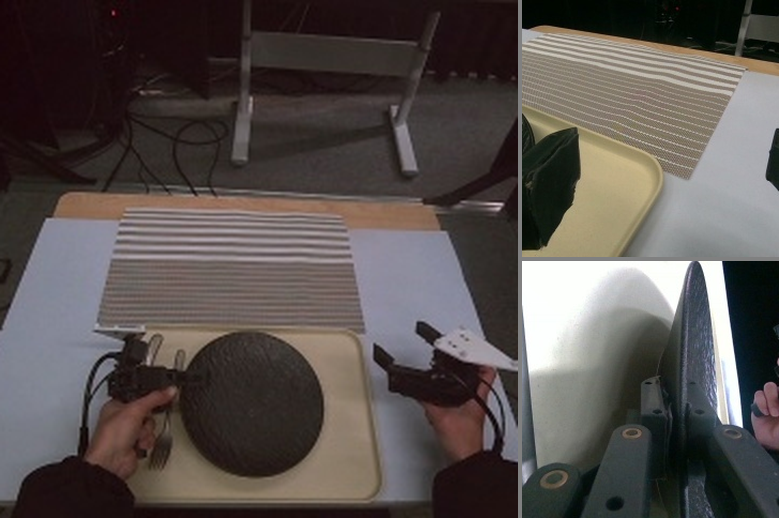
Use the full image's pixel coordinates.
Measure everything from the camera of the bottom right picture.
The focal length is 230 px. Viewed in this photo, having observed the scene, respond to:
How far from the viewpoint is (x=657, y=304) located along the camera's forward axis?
0.190 meters

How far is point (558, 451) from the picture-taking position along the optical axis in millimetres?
93

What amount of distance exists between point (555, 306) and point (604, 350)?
0.110 feet

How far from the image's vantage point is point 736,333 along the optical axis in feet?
3.672

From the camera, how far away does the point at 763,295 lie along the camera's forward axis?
1.048 m

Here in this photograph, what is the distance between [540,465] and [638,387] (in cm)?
7.8

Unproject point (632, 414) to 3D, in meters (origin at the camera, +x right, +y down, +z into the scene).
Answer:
(-0.007, 0.011, 0.097)

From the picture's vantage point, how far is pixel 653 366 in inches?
6.84

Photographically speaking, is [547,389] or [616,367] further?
[616,367]

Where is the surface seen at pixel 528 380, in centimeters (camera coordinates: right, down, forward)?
(-4.4, -0.3, 8.2)

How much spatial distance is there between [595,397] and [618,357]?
0.032 meters

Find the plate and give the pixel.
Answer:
[698,368]

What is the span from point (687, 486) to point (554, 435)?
5.5 centimetres

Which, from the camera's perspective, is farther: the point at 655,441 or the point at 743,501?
the point at 655,441

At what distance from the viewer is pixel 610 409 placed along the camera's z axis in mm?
125

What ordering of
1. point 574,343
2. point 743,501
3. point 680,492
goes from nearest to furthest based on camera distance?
point 743,501 < point 680,492 < point 574,343

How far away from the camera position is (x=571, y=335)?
0.105 m

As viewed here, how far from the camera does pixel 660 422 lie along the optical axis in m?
0.082
